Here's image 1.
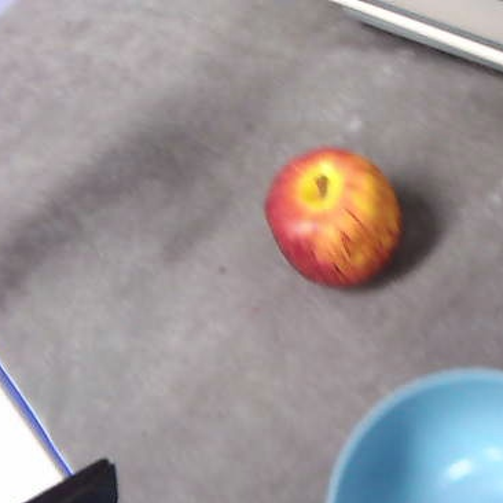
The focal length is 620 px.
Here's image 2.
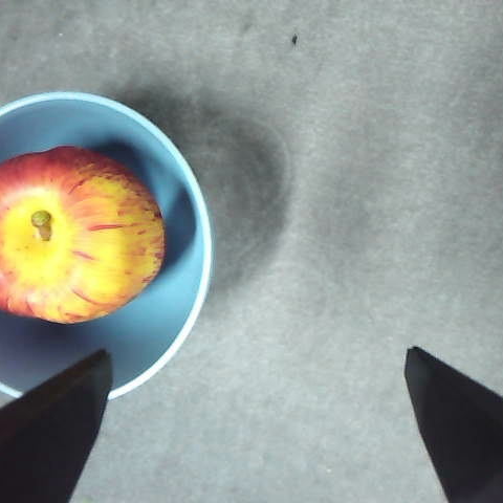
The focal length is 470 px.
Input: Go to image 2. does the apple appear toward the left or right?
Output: left
